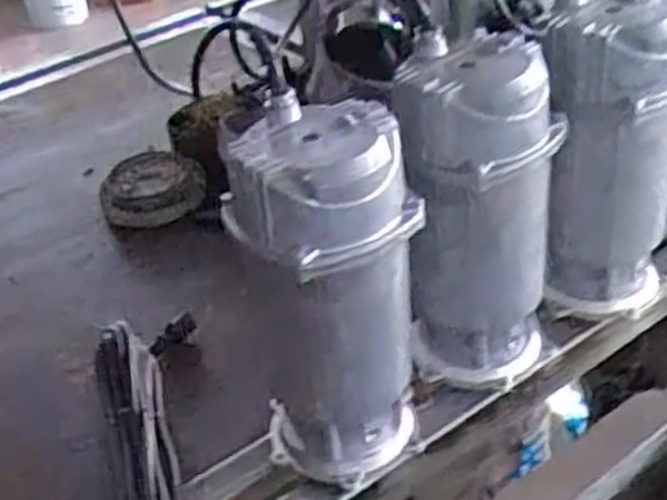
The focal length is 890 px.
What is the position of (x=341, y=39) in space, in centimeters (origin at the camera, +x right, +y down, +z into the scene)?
(1.1, -26.8, 112.9)

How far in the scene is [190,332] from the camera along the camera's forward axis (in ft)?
3.034

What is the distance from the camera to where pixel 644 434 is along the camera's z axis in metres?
0.791

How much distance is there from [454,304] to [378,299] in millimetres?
144

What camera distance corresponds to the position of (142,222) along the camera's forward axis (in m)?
1.153

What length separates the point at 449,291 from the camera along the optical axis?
75.9cm

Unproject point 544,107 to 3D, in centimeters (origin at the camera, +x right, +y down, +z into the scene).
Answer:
(16.6, -11.2, 71.0)

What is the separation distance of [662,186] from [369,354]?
1.101ft

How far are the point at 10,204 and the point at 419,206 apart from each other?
76.1 centimetres

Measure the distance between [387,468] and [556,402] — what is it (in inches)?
24.45

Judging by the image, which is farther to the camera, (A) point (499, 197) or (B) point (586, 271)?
(B) point (586, 271)

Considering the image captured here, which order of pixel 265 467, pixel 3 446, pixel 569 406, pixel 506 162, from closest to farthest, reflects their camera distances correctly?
pixel 506 162 < pixel 265 467 < pixel 3 446 < pixel 569 406

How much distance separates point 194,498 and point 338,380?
0.180 metres

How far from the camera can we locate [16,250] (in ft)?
3.713

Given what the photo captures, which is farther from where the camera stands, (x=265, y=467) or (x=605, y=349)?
(x=605, y=349)

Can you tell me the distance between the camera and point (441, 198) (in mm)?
714

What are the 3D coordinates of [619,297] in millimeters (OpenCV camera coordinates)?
(280, 46, 895)

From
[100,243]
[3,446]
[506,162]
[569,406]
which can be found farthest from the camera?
[569,406]

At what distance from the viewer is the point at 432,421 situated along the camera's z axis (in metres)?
0.812

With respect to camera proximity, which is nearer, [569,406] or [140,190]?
[140,190]

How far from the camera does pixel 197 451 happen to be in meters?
0.860

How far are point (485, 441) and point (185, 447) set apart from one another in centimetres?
28.8

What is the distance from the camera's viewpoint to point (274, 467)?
0.766 m
